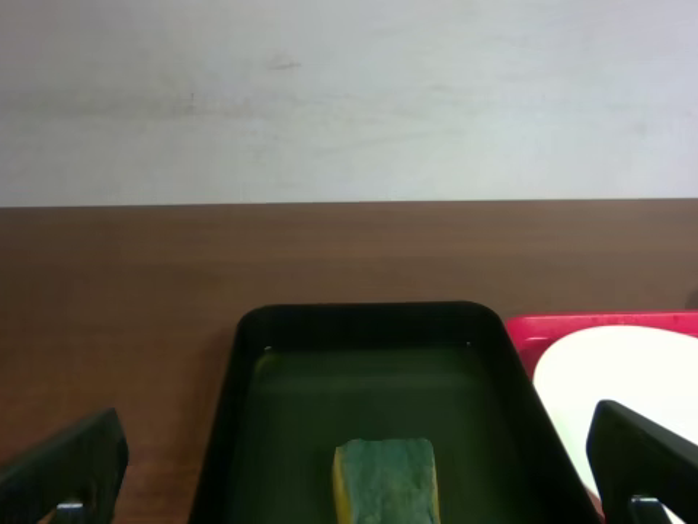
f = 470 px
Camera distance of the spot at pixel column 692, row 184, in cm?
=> Estimated at 63.4 centimeters.
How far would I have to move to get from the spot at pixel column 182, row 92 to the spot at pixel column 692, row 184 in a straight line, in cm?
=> They're about 68.0 centimeters apart.
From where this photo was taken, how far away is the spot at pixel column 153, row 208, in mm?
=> The spot at pixel column 153, row 208 sits about 608 millimeters away.
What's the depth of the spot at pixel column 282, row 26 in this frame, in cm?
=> It's about 52.4 centimeters away.
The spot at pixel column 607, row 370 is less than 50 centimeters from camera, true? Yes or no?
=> yes
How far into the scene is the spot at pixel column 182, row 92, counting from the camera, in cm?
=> About 55.3 centimeters from the camera.
